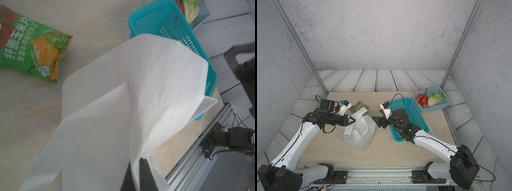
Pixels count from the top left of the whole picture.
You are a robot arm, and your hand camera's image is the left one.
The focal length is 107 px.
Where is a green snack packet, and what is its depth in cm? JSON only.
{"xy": [22, 44], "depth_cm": 21.1}
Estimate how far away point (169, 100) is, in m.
0.07
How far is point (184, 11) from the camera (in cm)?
50.4
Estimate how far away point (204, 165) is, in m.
0.45
